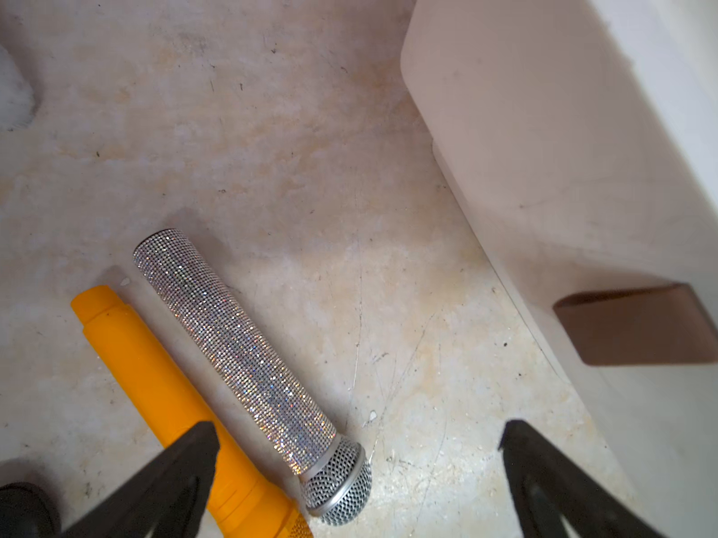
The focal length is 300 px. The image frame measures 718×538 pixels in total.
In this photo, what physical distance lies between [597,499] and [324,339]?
0.682 feet

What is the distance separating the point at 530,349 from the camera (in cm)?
28.8

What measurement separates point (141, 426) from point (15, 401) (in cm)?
8.4

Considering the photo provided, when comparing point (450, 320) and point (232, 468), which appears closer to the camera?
point (232, 468)

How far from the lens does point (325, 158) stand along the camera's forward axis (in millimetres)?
279

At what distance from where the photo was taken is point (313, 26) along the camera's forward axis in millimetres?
297

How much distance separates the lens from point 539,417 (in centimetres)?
28.0

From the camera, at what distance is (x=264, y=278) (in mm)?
254

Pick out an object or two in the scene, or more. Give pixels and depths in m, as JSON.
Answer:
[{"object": "glitter microphone", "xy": [233, 347], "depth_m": 0.211}, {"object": "orange microphone", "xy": [166, 396], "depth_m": 0.203}]

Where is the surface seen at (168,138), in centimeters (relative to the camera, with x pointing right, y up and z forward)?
(-16.3, 10.5, 25.6)

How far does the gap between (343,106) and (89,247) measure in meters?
0.241

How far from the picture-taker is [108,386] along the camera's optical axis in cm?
22.4

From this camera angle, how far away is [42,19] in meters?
0.251

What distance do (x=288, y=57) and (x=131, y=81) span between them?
5.41 inches

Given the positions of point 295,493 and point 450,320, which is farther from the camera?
point 450,320

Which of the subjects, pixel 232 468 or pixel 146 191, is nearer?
pixel 232 468

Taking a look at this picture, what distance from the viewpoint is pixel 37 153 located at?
236mm

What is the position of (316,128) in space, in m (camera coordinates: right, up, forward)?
(-0.039, 0.123, 0.282)
